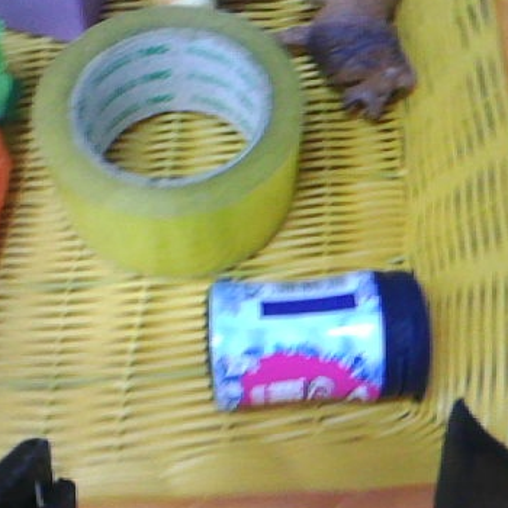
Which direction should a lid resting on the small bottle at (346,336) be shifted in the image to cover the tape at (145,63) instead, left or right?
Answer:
Left.
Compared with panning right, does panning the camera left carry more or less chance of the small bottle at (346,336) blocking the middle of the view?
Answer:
Less.
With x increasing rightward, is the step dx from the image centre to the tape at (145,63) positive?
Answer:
No.
